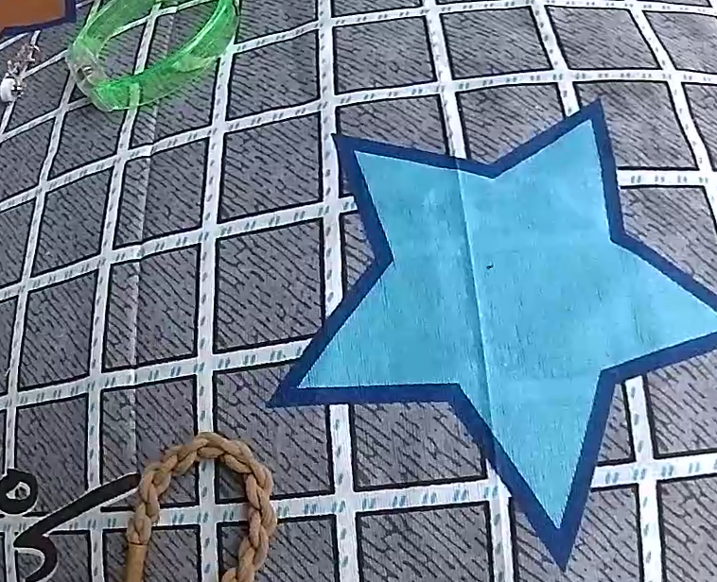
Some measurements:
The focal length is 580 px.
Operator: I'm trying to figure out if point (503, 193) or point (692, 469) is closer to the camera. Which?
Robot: That's point (692, 469).
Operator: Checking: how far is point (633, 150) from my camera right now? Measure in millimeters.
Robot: About 167 millimeters.
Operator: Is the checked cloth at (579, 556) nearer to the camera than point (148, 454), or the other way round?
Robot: The checked cloth at (579, 556), by the look of it.
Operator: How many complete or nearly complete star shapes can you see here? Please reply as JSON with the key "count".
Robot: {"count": 1}
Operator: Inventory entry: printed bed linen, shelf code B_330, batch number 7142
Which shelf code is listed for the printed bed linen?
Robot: Shelf code B_330
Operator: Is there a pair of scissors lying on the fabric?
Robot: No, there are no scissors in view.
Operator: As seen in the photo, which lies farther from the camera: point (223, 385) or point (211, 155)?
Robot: I think point (211, 155).
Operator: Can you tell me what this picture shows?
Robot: It shows a grey and white checked fabric printed with a big blue star, with a translucent green band near the top and a braided tan cord near the bottom.
